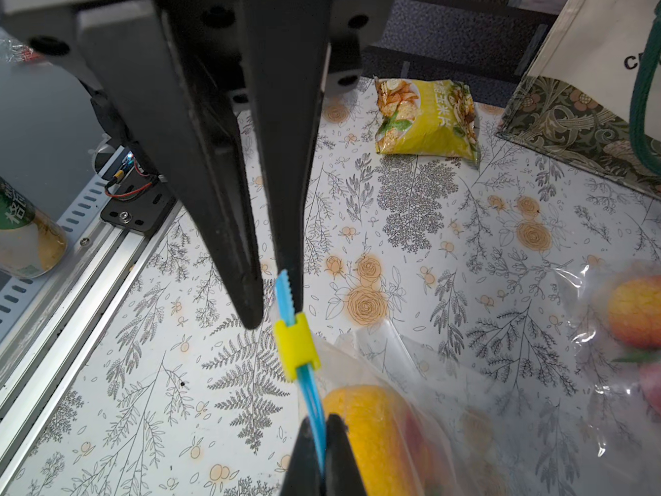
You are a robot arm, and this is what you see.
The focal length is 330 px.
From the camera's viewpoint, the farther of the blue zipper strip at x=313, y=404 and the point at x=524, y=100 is the point at x=524, y=100.
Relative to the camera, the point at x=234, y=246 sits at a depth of 9.2 centimeters.
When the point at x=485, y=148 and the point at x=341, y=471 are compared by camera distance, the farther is the point at x=485, y=148.
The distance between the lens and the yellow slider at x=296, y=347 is 9.0 centimeters.
